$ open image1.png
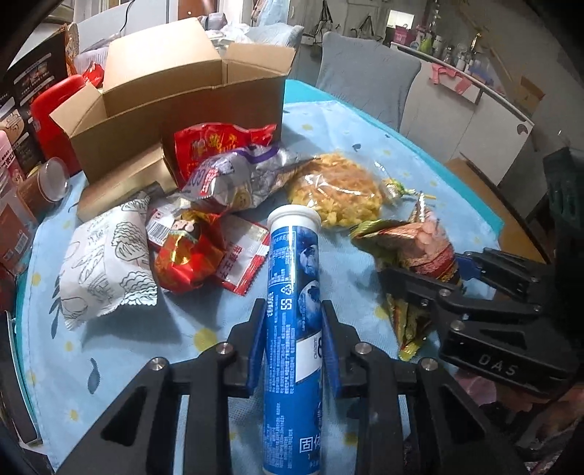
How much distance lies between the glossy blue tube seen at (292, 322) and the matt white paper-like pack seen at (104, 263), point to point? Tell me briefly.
I'd say 4.4 inches.

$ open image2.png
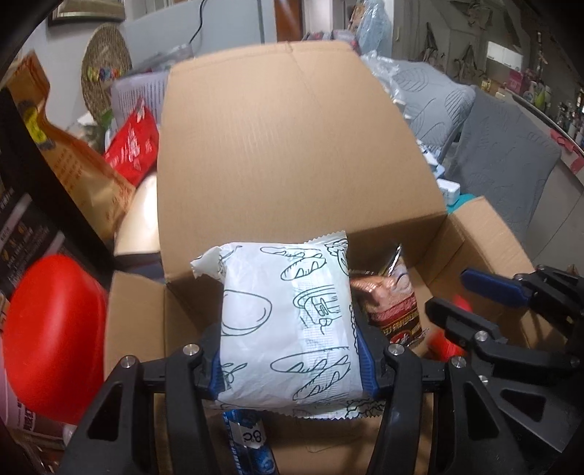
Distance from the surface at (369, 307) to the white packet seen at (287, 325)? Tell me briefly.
That's roughly 3.9 inches.

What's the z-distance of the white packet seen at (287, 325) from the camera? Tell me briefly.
Close to 3.0 inches.

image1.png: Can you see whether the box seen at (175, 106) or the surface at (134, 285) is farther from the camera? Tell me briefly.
The box seen at (175, 106) is deeper.

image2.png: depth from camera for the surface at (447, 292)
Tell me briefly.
Roughly 7.1 inches from the viewpoint.

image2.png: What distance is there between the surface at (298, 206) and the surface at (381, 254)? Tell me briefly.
The distance is about 3.3 inches.

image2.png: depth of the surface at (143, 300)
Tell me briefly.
Somewhere near 4.3 inches.

